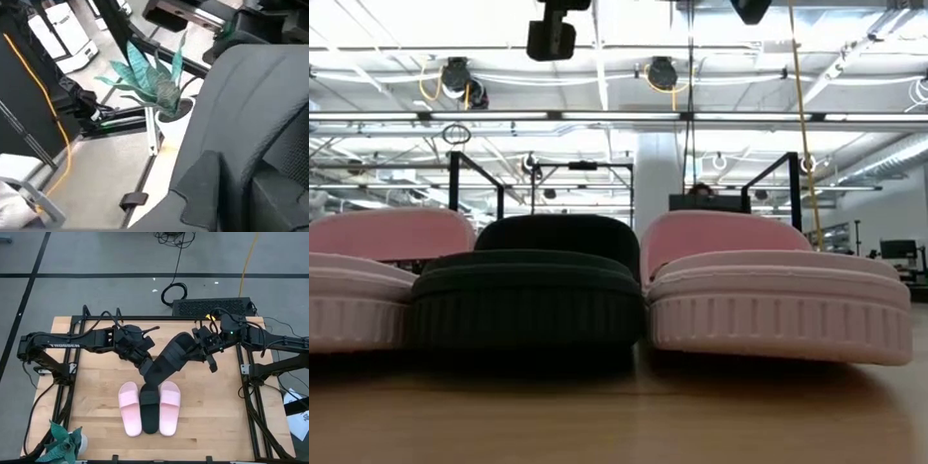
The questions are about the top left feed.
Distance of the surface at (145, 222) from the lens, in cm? 6.2 cm
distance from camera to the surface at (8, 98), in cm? 276.5 cm
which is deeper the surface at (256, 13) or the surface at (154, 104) The surface at (154, 104)
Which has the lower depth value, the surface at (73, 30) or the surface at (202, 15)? The surface at (202, 15)
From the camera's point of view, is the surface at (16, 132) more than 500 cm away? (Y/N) N
